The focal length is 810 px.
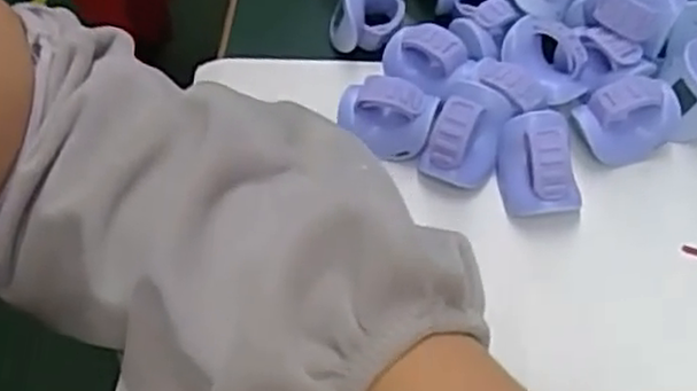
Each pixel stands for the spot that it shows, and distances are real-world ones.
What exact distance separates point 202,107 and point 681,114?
19.8 cm

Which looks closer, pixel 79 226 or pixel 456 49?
pixel 79 226

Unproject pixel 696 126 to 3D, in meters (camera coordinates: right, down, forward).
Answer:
(0.146, -0.029, 0.337)

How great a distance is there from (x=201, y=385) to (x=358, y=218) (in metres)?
0.087

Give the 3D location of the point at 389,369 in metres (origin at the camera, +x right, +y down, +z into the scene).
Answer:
(0.011, 0.044, 0.202)

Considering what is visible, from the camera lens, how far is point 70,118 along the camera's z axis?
0.898 ft

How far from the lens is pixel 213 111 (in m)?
0.262

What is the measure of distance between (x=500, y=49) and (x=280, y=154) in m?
0.130

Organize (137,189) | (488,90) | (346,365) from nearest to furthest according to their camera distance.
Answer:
1. (346,365)
2. (137,189)
3. (488,90)

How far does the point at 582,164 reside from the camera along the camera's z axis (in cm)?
34.0

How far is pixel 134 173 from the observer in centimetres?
25.9

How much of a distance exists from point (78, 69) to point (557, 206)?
18.2cm

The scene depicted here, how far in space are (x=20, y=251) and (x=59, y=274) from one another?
1.5cm

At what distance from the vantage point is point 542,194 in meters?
0.310

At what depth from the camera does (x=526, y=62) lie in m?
0.343

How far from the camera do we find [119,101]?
0.903 feet

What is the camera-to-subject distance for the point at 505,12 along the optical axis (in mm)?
356

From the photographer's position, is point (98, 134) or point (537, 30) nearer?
point (98, 134)

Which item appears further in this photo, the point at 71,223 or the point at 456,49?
the point at 456,49

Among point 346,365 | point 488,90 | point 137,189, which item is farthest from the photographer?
point 488,90

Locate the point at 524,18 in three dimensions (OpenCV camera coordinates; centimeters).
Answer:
(7.5, -7.5, 34.7)

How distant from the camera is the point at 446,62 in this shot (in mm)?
351

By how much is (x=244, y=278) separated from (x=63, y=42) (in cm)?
12.0
